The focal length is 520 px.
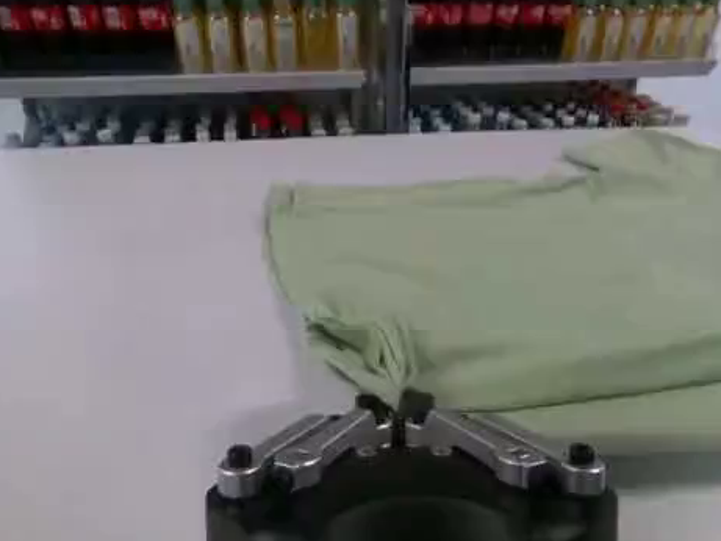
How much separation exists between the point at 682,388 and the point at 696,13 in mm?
1474

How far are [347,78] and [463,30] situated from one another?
318 mm

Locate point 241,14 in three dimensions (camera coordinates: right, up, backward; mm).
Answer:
(-270, 582, -1174)

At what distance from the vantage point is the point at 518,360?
27.9cm

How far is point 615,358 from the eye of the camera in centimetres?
28.4

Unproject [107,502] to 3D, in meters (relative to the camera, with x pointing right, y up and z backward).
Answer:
(-0.106, -0.097, -0.214)

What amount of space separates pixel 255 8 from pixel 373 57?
0.285 meters

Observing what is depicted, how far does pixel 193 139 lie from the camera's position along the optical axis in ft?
4.237

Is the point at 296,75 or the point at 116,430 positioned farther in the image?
the point at 296,75

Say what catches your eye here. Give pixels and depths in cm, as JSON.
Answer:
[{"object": "pinched fabric", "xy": [377, 352], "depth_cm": 27.6}]

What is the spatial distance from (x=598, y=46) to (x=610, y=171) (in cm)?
102.5

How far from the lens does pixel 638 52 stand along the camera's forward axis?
137.5 cm

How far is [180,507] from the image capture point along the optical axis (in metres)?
0.213

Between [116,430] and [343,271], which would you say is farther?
[343,271]

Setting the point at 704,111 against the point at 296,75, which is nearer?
the point at 296,75

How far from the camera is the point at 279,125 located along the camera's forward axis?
4.398 ft

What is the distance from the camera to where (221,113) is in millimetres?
1412

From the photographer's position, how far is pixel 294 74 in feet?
4.001
